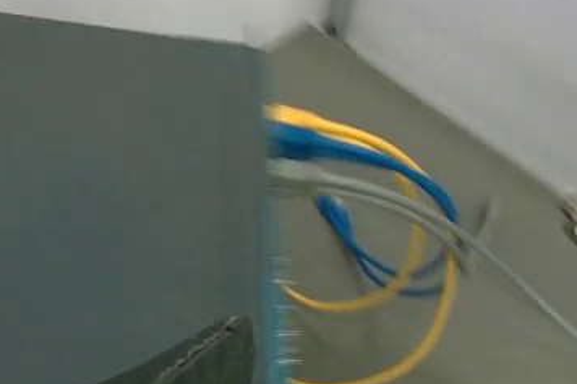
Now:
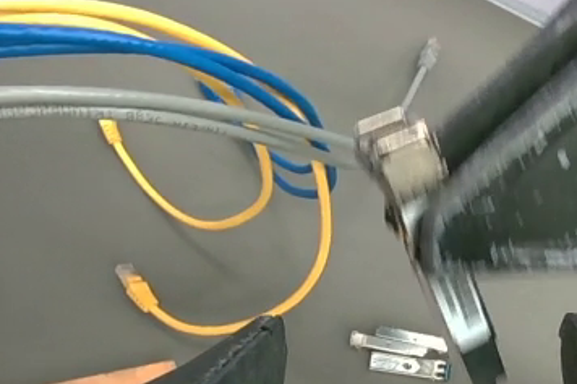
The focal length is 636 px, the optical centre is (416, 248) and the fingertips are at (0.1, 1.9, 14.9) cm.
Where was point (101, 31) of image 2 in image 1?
[363, 149]
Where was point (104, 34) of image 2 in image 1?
[364, 151]
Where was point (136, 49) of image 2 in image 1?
[378, 162]
